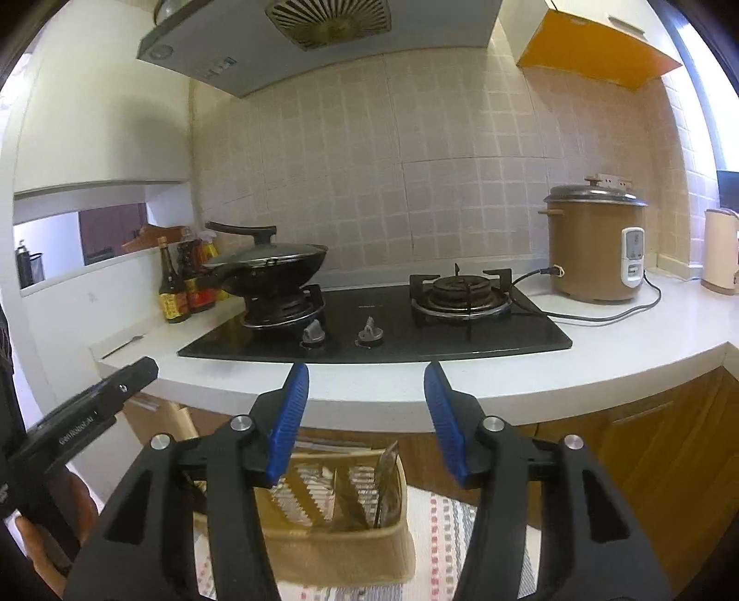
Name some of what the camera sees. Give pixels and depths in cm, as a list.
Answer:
- striped cloth [453,523]: 22.7 cm
- metal spoon [386,481]: 18.8 cm

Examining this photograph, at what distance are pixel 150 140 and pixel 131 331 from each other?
66.7 cm

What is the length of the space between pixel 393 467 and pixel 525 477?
0.152 meters

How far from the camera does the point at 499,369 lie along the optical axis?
0.331 metres

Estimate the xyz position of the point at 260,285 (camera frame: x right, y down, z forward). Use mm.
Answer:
(-221, -30, 558)

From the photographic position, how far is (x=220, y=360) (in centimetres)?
46.7

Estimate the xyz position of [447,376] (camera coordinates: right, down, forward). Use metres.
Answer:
(0.101, 0.096, 0.341)

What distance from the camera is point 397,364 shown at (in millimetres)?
387

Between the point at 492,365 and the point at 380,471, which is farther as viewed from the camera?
the point at 492,365

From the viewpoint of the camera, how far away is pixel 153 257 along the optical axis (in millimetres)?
750

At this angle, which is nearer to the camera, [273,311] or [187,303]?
[273,311]

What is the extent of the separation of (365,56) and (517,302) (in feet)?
2.860

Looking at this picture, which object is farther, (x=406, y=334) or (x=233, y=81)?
(x=233, y=81)

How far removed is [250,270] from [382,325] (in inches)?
10.74

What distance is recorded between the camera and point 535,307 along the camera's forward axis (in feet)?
1.597

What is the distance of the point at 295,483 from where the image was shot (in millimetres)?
206

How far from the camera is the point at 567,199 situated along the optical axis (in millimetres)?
458

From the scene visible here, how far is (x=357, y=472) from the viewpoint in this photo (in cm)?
19.5
